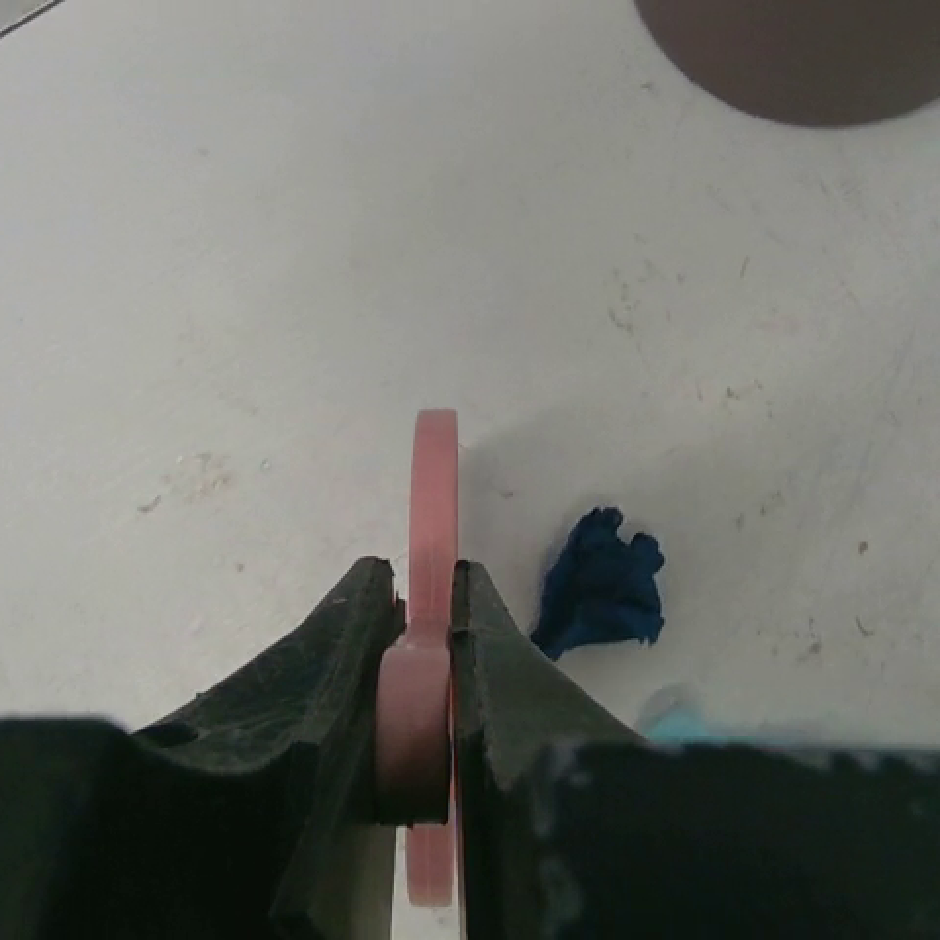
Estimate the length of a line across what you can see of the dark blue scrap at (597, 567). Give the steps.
Physical size ≈ 4.8 cm
Opposite edges: (597, 510), (597, 643)
Size in the image = 643 - 510 = 133 px
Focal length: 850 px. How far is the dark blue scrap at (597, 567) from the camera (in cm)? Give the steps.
Distance from the camera = focal length * physical size / size in the image = 850 * 4.8 / 133 = 30.7 cm
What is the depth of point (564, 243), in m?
0.330
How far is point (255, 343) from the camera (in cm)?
33.1
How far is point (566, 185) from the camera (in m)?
0.333
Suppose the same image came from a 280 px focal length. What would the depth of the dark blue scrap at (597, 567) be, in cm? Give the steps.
Distance from the camera = focal length * physical size / size in the image = 280 * 4.8 / 133 = 10.1 cm
